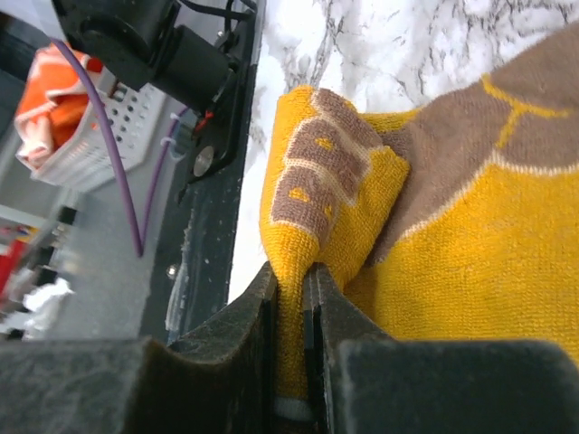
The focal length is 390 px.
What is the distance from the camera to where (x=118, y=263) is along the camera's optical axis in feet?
1.481

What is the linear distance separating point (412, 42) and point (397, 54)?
0.033 feet

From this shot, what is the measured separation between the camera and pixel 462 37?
0.190m

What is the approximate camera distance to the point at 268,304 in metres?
0.102

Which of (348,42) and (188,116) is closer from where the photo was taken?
(348,42)

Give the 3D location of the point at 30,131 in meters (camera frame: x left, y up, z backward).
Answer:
(0.385, 0.127, -0.605)

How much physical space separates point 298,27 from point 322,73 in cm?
8.4

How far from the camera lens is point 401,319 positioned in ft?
0.481

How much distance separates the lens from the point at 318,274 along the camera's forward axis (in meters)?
0.122

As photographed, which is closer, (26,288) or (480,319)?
(480,319)

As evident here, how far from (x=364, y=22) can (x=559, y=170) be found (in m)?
0.187

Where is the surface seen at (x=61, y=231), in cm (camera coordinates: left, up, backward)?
(41.4, -2.6, -73.8)

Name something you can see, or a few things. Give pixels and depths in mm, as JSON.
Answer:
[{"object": "mustard-yellow towel", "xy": [561, 226], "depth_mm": 115}]

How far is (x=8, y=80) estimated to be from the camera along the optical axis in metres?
1.947

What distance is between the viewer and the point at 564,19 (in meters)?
0.152

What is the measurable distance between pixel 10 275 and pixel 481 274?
39.41 inches

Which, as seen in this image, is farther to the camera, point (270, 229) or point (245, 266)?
point (245, 266)

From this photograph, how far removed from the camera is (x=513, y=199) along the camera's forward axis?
0.129m
